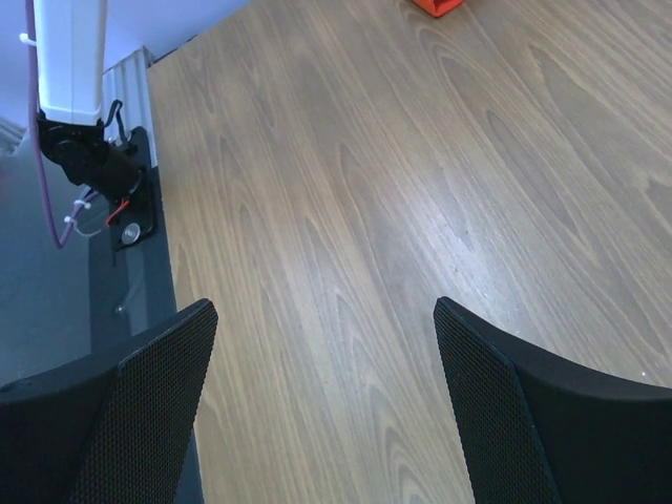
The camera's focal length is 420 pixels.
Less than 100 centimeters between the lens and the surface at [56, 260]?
yep
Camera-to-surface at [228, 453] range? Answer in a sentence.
The photo places the surface at [228, 453] at a depth of 38.3 centimeters.
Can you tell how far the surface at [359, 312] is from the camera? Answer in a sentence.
The camera sees the surface at [359, 312] at a depth of 38.7 centimeters.
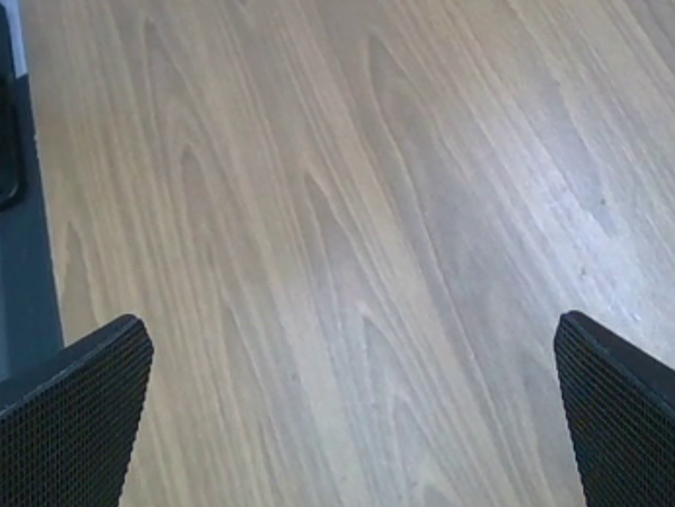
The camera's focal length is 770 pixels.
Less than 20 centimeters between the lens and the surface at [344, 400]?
nope
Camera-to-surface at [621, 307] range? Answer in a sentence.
The photo places the surface at [621, 307] at a depth of 35.4 centimeters.
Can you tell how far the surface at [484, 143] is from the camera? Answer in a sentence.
The camera sees the surface at [484, 143] at a depth of 41.1 centimeters.
